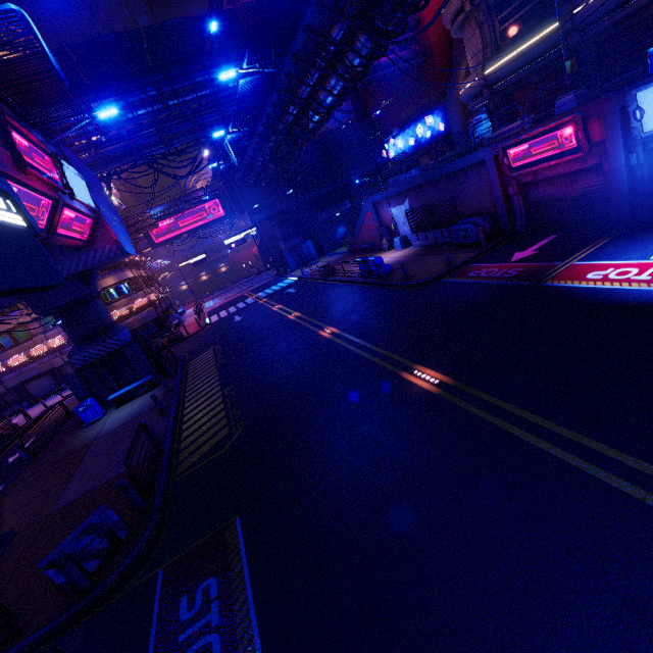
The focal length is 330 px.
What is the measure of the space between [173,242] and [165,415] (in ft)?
158

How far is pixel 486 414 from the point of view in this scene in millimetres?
7090

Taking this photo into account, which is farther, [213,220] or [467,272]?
[213,220]

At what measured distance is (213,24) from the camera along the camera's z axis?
22.2 m

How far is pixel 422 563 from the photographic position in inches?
194

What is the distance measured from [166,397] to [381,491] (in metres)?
13.7

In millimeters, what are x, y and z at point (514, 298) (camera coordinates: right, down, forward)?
(6549, -976, 11359)

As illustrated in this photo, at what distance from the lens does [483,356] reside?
9047 millimetres

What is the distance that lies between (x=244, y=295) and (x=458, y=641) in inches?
1597

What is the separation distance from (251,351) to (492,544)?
15281mm

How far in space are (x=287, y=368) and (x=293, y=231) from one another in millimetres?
31393

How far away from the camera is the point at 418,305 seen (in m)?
14.4

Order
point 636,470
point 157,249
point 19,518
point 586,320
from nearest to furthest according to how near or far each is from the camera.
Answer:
point 636,470
point 586,320
point 19,518
point 157,249

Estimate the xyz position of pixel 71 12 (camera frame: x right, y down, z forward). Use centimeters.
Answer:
(-5658, -6973, 7256)

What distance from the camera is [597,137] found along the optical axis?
1263cm

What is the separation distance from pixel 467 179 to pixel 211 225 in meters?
49.5

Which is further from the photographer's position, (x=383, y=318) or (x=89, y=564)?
(x=383, y=318)

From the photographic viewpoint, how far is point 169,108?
970 inches

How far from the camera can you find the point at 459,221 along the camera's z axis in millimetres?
19219

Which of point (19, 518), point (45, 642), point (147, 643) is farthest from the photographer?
point (19, 518)

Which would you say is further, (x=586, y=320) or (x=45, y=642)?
(x=586, y=320)

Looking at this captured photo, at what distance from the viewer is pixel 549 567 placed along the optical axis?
4270mm

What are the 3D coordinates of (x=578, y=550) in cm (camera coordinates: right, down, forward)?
(332, 296, 431)
